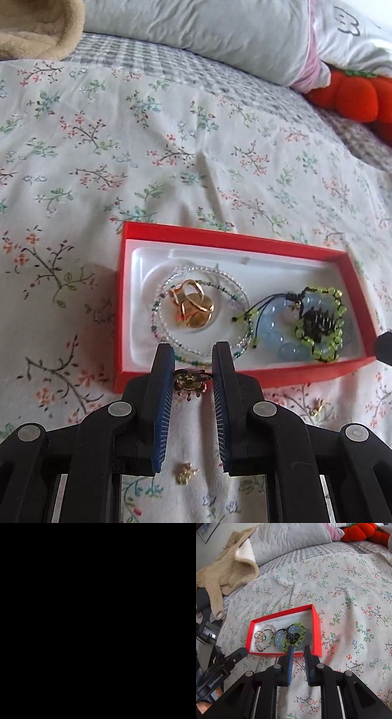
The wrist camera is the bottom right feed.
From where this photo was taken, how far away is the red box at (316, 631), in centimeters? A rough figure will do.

16

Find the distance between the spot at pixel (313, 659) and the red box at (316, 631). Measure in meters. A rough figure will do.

0.08

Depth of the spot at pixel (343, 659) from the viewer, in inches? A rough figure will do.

6

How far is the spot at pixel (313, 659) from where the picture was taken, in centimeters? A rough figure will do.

8

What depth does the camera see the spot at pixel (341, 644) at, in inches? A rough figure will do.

6

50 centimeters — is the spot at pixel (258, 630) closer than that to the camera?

Yes.

